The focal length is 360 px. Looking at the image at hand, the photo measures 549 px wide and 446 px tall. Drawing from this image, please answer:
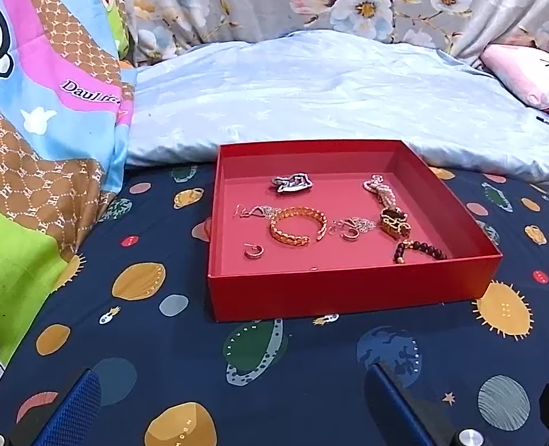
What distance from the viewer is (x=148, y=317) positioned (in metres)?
0.267

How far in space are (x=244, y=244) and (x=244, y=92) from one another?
40.3 centimetres

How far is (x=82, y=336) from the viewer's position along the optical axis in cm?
24.8

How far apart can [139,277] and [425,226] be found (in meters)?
0.302

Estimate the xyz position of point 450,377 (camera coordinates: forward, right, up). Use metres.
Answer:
(0.220, 0.134, -0.107)

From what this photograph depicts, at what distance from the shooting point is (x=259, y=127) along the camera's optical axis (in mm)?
498

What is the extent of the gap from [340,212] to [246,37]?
3.209 feet

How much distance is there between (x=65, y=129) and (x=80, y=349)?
13.12 inches

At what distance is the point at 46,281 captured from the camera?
297 millimetres

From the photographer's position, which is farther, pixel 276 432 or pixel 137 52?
pixel 137 52

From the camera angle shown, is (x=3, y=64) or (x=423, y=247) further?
(x=3, y=64)

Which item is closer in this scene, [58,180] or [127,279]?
[127,279]

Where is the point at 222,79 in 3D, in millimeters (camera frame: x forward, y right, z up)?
(759, -110, 331)

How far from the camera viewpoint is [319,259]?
32.4 centimetres

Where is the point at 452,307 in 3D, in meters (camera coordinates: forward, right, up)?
(0.273, 0.156, -0.067)

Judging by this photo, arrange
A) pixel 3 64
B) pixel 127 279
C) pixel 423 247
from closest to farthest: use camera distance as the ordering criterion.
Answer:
pixel 127 279, pixel 423 247, pixel 3 64

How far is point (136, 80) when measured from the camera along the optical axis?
0.767 metres

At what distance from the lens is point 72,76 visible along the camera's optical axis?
52.8 centimetres

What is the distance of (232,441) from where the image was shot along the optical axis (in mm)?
186

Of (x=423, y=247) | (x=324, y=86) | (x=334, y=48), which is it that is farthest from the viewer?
(x=334, y=48)

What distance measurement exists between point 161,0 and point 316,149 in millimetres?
943

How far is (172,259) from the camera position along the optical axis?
1.076 ft

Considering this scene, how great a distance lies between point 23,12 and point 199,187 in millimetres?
478
